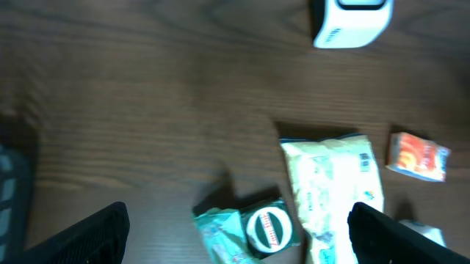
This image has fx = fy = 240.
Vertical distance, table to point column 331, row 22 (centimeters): 5
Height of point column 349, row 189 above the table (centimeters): 4
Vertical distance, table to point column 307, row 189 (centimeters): 5
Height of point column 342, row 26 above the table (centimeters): 5
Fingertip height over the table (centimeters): 23
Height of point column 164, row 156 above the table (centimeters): 0
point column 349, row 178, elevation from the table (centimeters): 5
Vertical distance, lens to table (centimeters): 33
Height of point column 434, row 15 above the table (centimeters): 0
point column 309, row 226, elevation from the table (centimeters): 5
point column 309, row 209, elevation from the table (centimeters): 5
